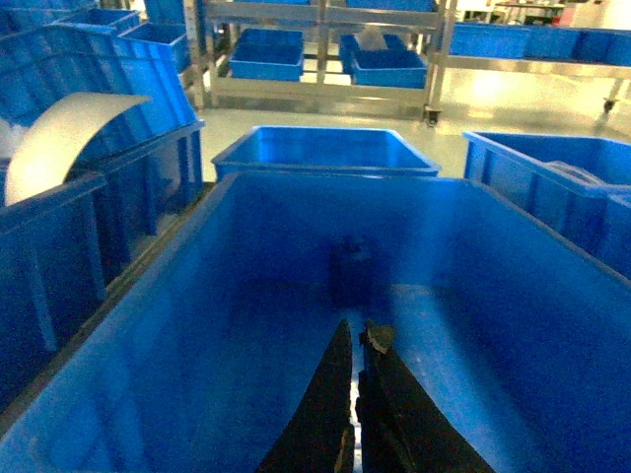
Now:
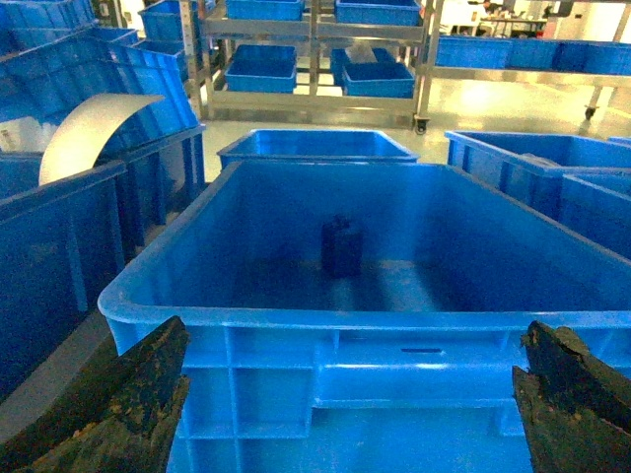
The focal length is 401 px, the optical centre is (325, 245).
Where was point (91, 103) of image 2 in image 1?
[64, 106]
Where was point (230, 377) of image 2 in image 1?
out of view
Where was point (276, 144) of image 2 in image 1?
[280, 142]
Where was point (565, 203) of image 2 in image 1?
[608, 229]
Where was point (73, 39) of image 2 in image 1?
[44, 29]
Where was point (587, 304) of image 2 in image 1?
out of view
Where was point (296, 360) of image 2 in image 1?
out of view
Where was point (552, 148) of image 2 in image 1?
[581, 152]
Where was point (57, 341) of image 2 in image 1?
[16, 391]
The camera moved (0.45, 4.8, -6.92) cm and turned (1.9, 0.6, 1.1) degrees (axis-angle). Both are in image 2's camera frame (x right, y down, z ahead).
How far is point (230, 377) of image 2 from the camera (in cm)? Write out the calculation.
Same point in image 1: out of view, so can't triangulate
Depth by eye ≈ 19.4 cm
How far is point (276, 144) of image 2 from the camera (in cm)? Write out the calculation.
Same point in image 1: (280, 142)
Lens distortion: small
Corrected for the turn = (280, 142) rotated by (-1.9, -0.6, -1.1) degrees = (274, 157)
Disparity in y = 157 − 144 = 13 px
Pixels from centre = 157 − 245 = -88 px
Depth = (focal length × move down − pixels from centre × move ahead) / disparity = (401 × 4.8 − (-88) × (-6.92)) / 13 = (1924.8 − 608.96) / 13 = 1315.84 / 13 = 101.2 cm
